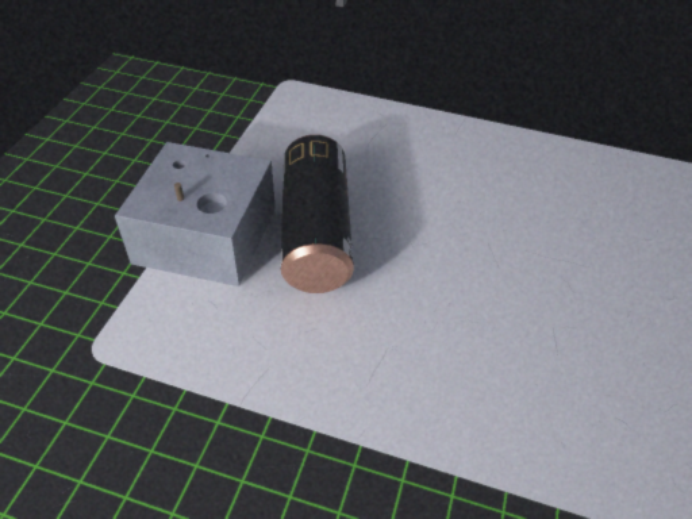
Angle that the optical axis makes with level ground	48°
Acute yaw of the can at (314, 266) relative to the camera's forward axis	4°
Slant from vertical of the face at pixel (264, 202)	0°
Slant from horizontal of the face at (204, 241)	89°
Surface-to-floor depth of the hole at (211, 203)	0.4 inches
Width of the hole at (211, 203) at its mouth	0.9 inches
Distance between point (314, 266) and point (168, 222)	4.3 inches
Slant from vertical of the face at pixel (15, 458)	90°
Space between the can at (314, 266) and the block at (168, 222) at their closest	0.3 inches
